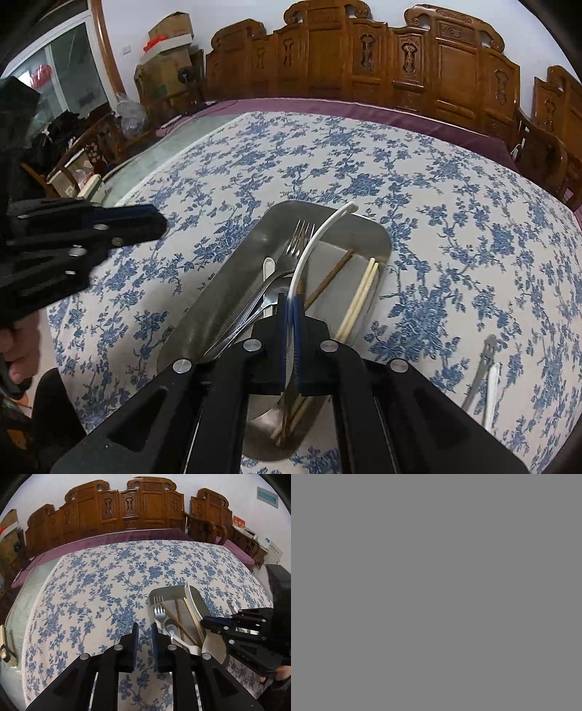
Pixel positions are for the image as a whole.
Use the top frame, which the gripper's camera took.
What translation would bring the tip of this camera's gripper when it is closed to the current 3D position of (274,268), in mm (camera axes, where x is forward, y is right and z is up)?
(105, -18, 13)

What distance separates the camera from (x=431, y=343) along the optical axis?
0.161m

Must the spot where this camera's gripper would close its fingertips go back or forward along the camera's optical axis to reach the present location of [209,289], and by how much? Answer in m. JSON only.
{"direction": "forward", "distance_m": 0.046}

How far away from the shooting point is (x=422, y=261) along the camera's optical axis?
218 millimetres

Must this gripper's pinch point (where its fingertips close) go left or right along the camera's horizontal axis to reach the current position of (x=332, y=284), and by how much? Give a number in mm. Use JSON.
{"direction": "right", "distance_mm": 41}

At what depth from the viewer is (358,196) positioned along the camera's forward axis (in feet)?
0.978

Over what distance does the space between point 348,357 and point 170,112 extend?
1.877 metres

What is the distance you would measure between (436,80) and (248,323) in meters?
1.215

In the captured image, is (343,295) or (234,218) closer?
(343,295)

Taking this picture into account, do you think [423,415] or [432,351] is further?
[432,351]

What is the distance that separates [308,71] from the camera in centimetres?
100.2

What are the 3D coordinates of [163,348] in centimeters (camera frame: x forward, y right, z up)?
(13.9, -9.7, -7.8)

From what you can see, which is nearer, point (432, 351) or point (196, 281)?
point (432, 351)

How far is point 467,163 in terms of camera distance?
0.330 m

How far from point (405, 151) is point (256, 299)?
14.99 inches

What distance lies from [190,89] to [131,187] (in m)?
1.428

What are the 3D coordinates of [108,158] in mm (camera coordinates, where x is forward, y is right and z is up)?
(1148, -1337, 647)

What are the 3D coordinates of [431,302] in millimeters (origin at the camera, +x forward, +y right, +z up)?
(186, 141, -56)

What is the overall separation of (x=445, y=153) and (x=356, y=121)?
23.7cm

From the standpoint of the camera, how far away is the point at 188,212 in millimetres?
333

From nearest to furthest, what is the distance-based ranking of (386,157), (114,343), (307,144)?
(114,343) → (386,157) → (307,144)

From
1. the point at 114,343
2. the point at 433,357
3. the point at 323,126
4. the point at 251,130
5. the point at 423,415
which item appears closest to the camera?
the point at 423,415

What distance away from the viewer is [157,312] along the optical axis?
0.223 metres

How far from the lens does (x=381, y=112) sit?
2.665 feet

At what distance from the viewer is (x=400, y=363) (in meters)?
0.065

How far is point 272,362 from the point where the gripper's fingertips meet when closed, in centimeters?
5.6
